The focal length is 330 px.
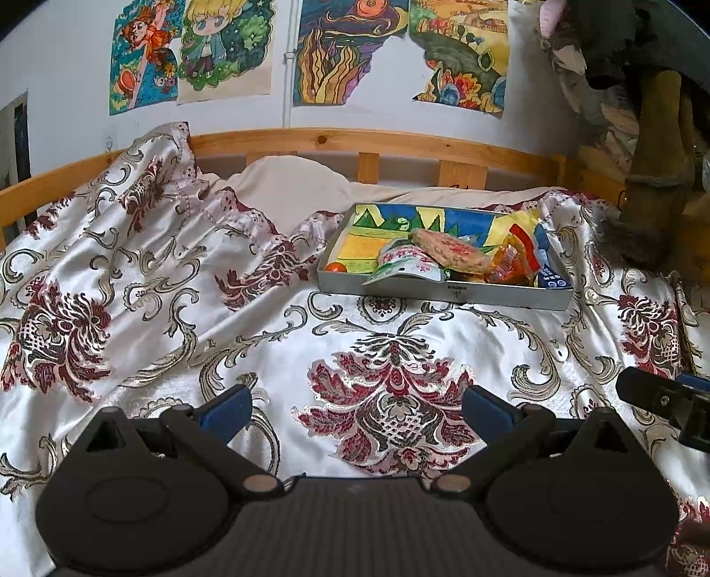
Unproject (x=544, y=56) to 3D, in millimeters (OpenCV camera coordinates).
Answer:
(482, -652, 556)

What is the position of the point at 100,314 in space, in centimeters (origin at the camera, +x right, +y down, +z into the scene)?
(-29.5, 0.7, 29.2)

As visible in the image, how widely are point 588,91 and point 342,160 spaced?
0.577m

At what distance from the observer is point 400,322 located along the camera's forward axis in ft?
1.248

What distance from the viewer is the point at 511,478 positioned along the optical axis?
5.6 cm

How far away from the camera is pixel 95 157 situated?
17.47 inches

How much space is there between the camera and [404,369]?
300 millimetres

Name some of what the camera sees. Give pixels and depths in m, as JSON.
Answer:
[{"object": "bedspread", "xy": [399, 346], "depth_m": 0.313}]

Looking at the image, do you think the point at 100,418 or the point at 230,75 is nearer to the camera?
the point at 100,418

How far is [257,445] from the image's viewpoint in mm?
222

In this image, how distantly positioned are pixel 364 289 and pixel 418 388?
0.175 meters

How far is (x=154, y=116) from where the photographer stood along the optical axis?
63.1 centimetres

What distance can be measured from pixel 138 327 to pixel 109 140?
776mm

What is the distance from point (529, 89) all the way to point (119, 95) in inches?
43.23

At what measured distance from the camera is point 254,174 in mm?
600

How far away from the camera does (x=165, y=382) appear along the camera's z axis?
24.0 cm

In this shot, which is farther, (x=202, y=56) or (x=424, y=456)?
(x=202, y=56)

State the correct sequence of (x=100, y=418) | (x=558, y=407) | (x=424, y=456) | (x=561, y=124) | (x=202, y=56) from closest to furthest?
(x=100, y=418), (x=424, y=456), (x=558, y=407), (x=202, y=56), (x=561, y=124)
